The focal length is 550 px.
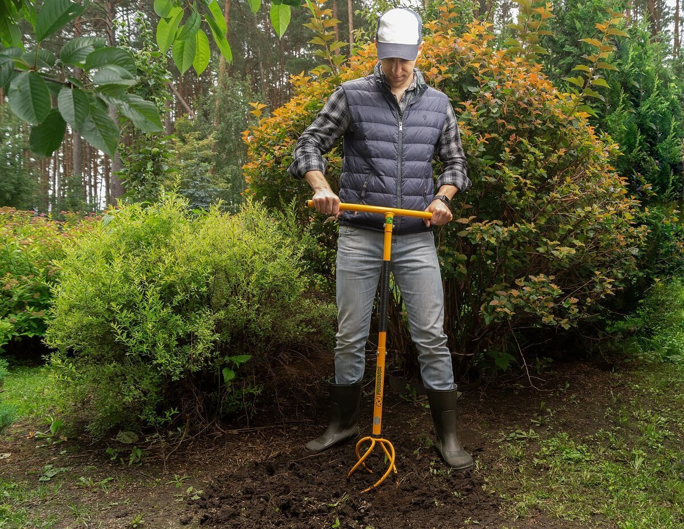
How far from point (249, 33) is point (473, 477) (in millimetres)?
21811

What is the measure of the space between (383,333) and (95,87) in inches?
77.5

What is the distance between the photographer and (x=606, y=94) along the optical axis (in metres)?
4.98

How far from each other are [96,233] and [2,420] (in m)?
1.34

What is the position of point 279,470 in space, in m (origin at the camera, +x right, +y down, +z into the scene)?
(-0.33, 1.08, 2.88)

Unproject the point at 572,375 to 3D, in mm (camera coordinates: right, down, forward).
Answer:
(1806, 868, 4309)

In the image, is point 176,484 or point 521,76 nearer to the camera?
point 176,484

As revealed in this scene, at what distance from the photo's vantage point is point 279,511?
2520 mm

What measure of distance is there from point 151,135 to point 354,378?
471 cm

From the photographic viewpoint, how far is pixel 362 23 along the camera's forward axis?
19.9 m

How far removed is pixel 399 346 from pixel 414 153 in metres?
1.70

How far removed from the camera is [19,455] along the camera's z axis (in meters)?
3.19

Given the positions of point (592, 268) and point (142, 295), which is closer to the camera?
point (142, 295)

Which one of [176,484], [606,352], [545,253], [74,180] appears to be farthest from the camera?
[74,180]

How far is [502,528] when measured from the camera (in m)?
2.45

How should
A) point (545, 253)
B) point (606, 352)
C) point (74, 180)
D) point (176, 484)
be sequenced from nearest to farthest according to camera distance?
1. point (176, 484)
2. point (545, 253)
3. point (606, 352)
4. point (74, 180)

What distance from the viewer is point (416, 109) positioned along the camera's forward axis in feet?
9.74

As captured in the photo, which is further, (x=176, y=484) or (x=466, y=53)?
(x=466, y=53)

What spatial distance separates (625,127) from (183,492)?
446 centimetres

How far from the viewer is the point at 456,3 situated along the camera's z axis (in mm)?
7746

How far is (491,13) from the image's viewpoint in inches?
429

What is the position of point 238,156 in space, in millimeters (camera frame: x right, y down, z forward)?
(-3379, -3528, 17969)

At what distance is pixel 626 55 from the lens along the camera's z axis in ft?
16.4
